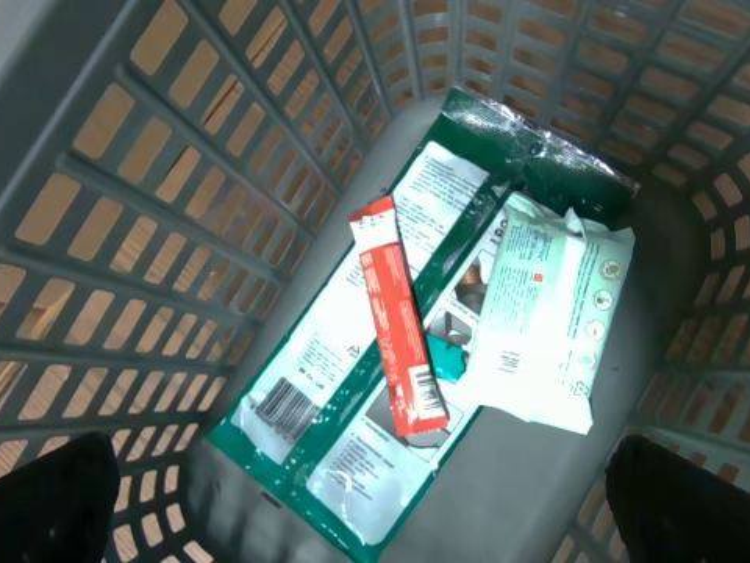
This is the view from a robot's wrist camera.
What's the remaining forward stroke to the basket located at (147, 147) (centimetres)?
approximately 13.2 cm
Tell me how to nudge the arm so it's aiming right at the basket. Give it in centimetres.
left by 8.3 cm / up by 3.2 cm
